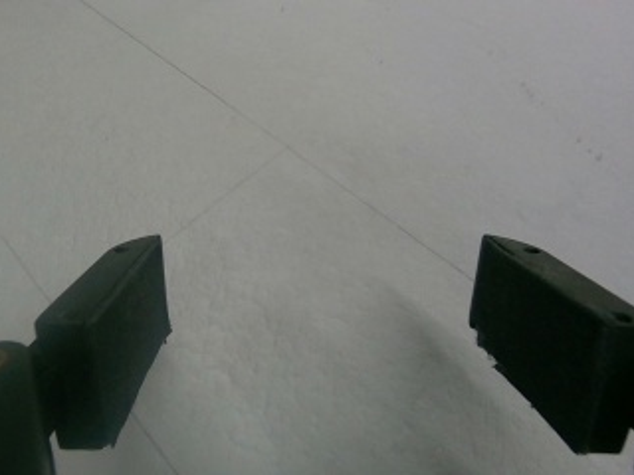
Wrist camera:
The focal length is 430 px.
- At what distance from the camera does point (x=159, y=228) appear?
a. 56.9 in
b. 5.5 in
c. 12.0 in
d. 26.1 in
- b.
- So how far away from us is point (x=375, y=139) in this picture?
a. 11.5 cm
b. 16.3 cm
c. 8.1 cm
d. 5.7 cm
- b.
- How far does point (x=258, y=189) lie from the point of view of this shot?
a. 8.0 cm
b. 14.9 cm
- b.
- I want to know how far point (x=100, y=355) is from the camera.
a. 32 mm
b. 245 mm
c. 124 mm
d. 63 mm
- d.
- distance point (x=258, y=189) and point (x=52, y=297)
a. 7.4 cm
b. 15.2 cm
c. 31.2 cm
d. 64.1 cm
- a.
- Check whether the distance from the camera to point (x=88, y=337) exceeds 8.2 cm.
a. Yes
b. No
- b.
